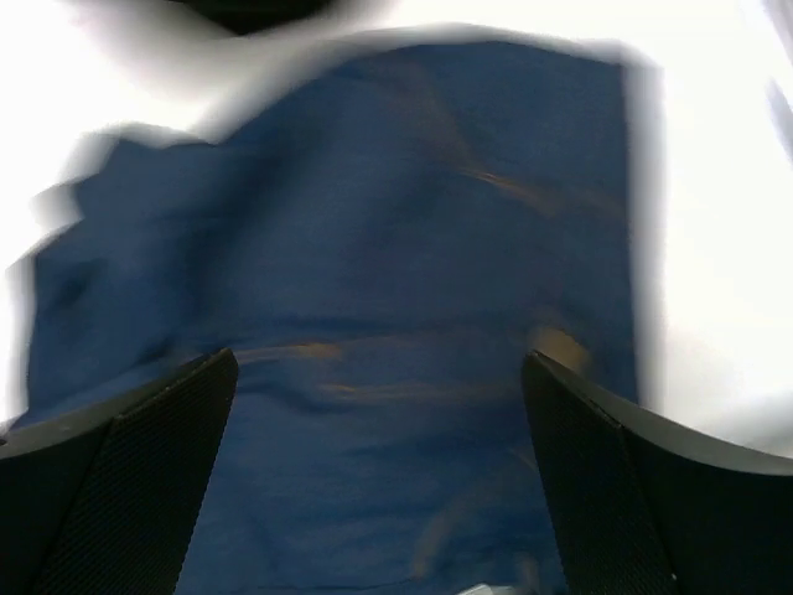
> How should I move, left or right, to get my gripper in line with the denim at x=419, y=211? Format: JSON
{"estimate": "right"}
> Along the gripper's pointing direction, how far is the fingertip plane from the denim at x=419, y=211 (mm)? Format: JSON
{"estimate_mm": 176}
